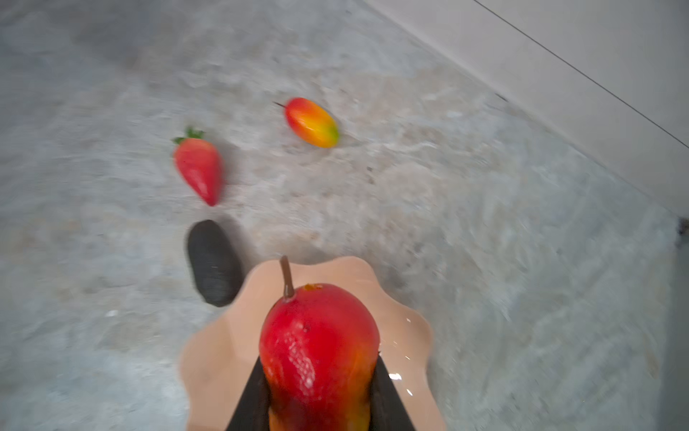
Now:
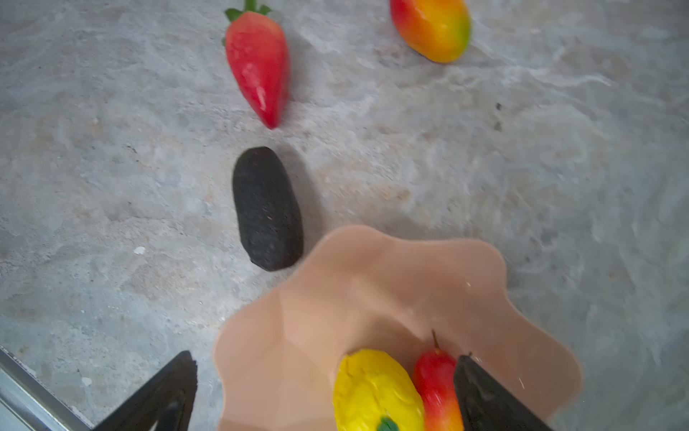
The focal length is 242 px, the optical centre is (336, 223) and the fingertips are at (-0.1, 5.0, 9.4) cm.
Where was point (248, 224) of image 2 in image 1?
[199, 274]
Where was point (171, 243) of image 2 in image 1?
[139, 303]
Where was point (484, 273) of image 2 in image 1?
[362, 278]
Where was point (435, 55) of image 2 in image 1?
[319, 144]
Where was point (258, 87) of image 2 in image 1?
[199, 183]
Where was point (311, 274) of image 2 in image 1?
[248, 300]
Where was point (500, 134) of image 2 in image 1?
[373, 186]
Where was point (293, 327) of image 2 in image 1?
[241, 346]
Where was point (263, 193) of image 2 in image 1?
[209, 251]
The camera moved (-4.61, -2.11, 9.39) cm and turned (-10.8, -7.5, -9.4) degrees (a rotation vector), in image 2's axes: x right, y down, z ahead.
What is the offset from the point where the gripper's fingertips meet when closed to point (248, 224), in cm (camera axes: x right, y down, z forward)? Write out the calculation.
In image 1: (199, 274)
Lens distortion: small, but non-square pixels can throw off triangulation
Estimated depth ≈ 17.9 cm
Right of the camera = (x - centre x) * depth / focal length = (248 - 336) * 17.9 / 242 = -6.5 cm
Down from the camera = (y - centre y) * depth / focal length = (224 - 223) * 17.9 / 242 = 0.1 cm
Offset = (right, down, depth) - fingertips = (-6.5, 0.1, 17.9) - (-0.1, 5.0, 9.4) = (-6.4, -4.9, 8.5) cm
Between the fingers? no
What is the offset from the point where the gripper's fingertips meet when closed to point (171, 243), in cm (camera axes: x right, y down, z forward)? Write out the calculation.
In image 1: (139, 303)
Lens distortion: small, but non-square pixels can throw off triangulation
Estimated depth ≈ 21.1 cm
Right of the camera = (x - centre x) * depth / focal length = (171 - 336) * 21.1 / 242 = -14.4 cm
Down from the camera = (y - centre y) * depth / focal length = (243 - 223) * 21.1 / 242 = 1.7 cm
Offset = (right, down, depth) - fingertips = (-14.4, 1.7, 21.1) - (-0.1, 5.0, 9.4) = (-14.3, -3.3, 11.7) cm
Between the fingers? no
